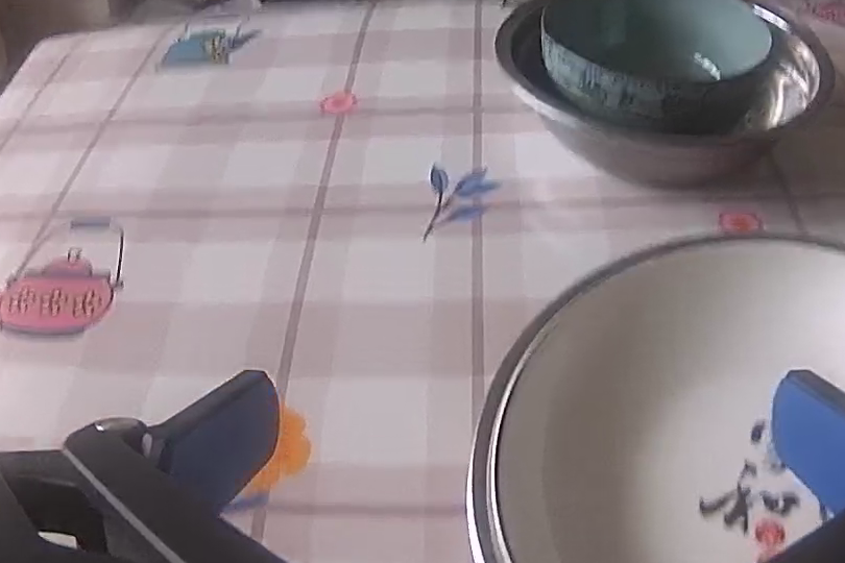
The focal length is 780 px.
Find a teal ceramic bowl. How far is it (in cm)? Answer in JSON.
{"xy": [677, 57], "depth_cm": 41.3}
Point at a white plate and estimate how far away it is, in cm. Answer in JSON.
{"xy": [625, 406], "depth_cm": 25.8}
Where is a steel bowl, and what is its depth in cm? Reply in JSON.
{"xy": [793, 91], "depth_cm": 36.4}
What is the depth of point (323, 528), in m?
0.23
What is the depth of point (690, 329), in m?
0.27
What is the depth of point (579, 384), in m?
0.25
